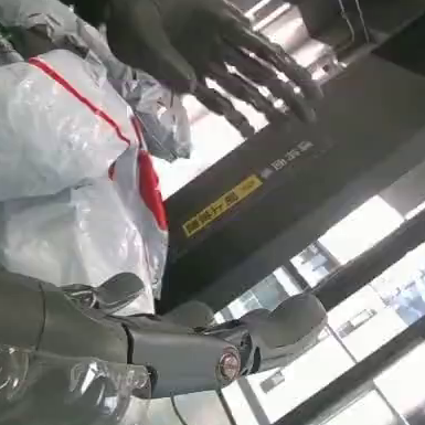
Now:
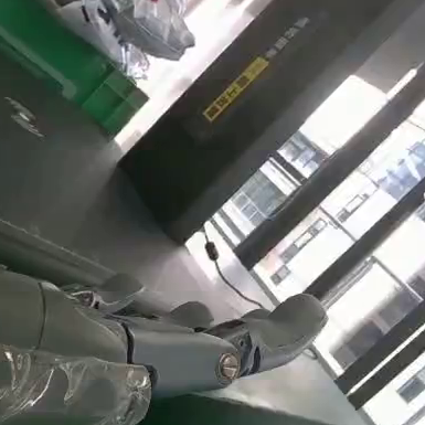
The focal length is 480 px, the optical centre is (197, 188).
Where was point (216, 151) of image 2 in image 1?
[189, 271]
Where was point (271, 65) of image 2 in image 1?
[264, 185]
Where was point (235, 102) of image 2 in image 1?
[220, 218]
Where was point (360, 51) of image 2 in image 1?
[364, 188]
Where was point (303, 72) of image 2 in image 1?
[298, 200]
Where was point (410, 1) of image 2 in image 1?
out of view
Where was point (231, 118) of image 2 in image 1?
[212, 236]
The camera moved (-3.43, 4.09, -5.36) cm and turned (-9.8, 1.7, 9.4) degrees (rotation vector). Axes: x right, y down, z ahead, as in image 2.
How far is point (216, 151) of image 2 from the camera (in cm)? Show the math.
In image 1: (189, 271)
Lens distortion: small
Corrected for the turn = (189, 271) rotated by (9.8, -1.7, -9.4) degrees = (182, 190)
Parallax in y = 190 - 151 = 39 px
Pixels from centre = 190 - 188 = 2 px
Depth = (focal length * move down - pixels from centre * move ahead) / parallax = (480 * 4.09 - 2 * (-5.36)) / 39 = (1963.2 - (-10.72)) / 39 = 1973.92 / 39 = 50.6 cm
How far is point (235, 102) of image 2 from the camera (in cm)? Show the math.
In image 1: (220, 218)
Lens distortion: small
Corrected for the turn = (220, 218) rotated by (9.8, -1.7, -9.4) degrees = (204, 133)
Parallax in x = 204 - 235 = -31 px
Pixels from centre = 204 - 197 = 7 px
Depth = (focal length * move right - pixels from centre * move ahead) / parallax = (480 * (-3.43) - 7 * (-5.36)) / (-31) = (-1646.4 - (-37.52)) / (-31) = -1608.88 / (-31) = 51.9 cm
